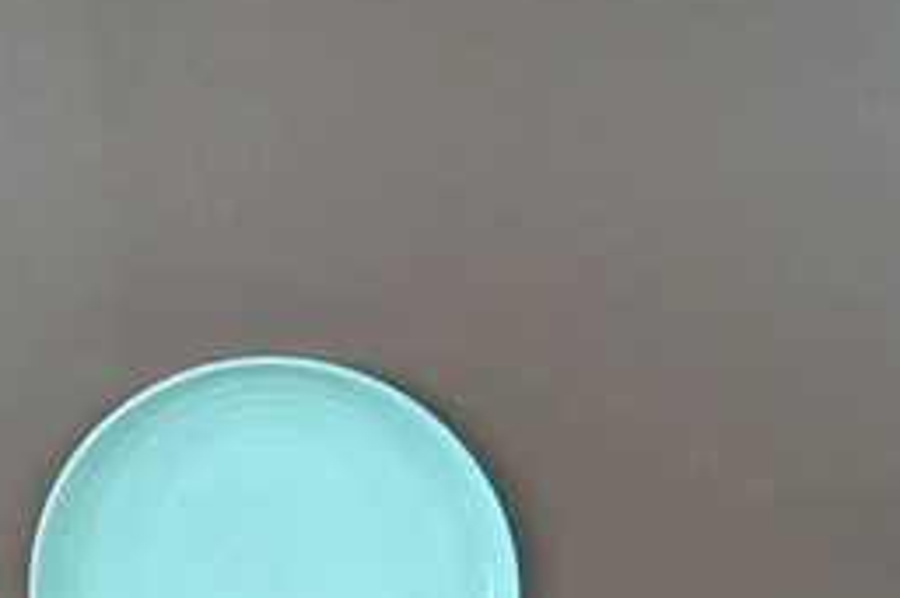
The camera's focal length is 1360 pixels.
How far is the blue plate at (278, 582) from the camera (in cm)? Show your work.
Physical span ~ 19.7 cm
Edge pixels: (29, 594), (516, 594)
Span in pixels = 516 - 29 = 487 px
Distance from the camera = focal length * physical span / span in pixels = 1360 * 19.7 / 487 = 55.0 cm
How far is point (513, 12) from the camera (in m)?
0.53
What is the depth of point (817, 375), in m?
0.55
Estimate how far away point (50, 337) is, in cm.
55.5
